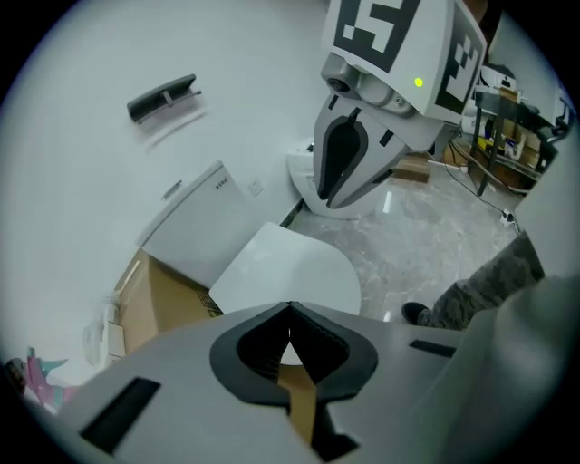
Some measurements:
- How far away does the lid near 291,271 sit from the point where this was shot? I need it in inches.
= 15.7
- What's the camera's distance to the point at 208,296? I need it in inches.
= 18.0
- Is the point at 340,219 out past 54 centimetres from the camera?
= yes
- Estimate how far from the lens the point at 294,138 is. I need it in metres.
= 0.920
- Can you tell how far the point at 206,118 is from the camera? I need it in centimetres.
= 46.8
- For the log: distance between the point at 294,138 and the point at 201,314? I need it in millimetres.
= 1166
